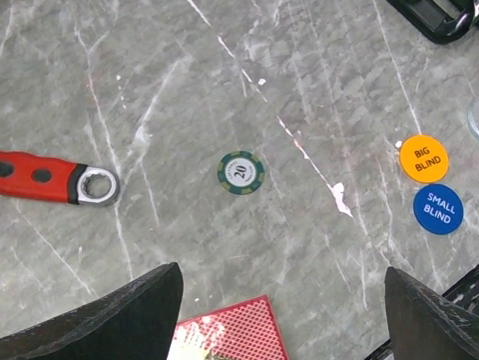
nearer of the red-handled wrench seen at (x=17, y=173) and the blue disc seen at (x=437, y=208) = red-handled wrench
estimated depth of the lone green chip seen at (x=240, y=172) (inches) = 14.8
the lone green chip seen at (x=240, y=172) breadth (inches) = 1.6
